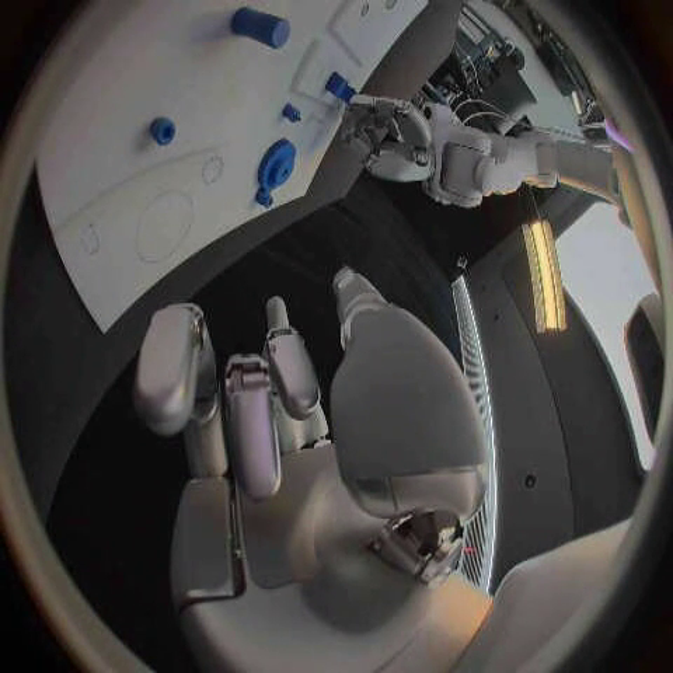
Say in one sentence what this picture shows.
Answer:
A grey robotic hand is seen close up from a wrist camera, with another robot hand near a white surface holding several blue parts.
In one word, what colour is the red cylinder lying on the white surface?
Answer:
Blue
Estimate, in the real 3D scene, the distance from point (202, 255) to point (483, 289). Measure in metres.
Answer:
2.859m.
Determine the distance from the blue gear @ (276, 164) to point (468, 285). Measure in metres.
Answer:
2.909m.
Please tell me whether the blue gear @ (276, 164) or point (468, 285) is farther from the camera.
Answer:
Point (468, 285).
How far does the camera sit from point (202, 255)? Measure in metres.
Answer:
0.221m.
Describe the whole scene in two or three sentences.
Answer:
A round, fisheye view shows a grey robotic hand with jointed fingers in the foreground. Beyond it, a white surface with printed outlines holds several blue parts, including a cylinder and a ring-like piece, and a second robot hand reaches in beside it. A glowing yellowish light and a bright white area are visible on the right.
